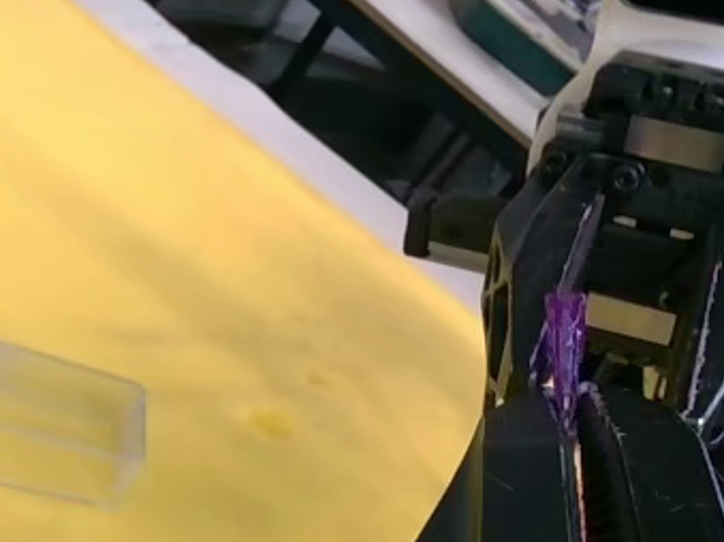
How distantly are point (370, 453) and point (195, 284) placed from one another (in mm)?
109

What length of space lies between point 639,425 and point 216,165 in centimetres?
45.6

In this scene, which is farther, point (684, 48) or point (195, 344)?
point (195, 344)

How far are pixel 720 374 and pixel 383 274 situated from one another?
1.360 ft

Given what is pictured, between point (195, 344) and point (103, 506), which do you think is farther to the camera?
point (195, 344)

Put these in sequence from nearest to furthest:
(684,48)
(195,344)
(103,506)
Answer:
(684,48)
(103,506)
(195,344)

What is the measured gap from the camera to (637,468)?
0.069m

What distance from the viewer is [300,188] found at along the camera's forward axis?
0.564 metres

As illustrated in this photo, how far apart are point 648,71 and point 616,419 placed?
101 millimetres

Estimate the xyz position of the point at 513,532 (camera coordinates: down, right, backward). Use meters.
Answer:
(0.020, 0.012, -0.064)

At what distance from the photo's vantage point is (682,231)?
154mm

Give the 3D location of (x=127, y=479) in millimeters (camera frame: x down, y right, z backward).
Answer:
(66, -74, -277)

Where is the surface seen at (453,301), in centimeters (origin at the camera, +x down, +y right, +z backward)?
(2.0, 6.1, -55.9)

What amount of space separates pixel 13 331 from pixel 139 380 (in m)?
0.045

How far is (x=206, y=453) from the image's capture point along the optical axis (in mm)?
309

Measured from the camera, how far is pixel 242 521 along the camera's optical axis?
0.291 m

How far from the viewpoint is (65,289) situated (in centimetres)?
33.7

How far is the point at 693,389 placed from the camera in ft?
0.369

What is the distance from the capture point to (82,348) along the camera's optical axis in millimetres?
315

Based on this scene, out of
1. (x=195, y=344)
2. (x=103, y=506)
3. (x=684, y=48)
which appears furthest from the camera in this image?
(x=195, y=344)

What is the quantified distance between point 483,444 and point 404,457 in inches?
12.20

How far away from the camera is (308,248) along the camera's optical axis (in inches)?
19.51
